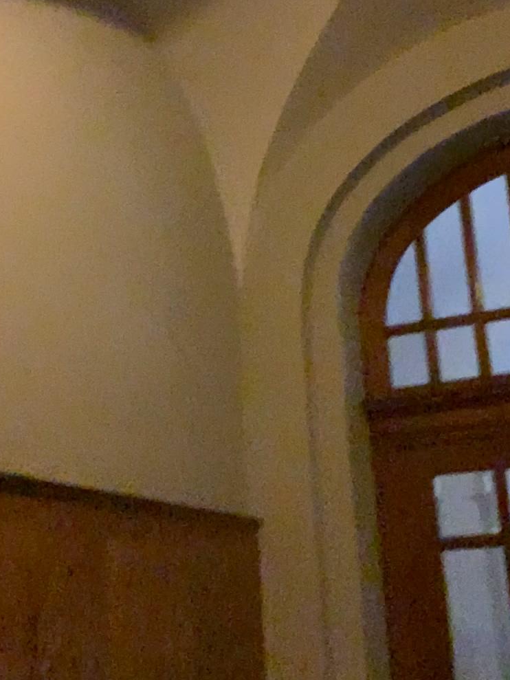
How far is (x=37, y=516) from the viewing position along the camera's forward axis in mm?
3817

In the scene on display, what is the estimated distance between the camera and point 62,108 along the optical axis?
442 centimetres

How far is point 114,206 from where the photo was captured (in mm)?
4704

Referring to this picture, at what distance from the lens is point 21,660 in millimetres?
3617

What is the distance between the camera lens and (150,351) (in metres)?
4.82

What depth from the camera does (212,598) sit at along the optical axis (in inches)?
196

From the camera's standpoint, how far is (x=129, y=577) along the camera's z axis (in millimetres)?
4324

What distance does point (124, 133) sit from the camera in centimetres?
491
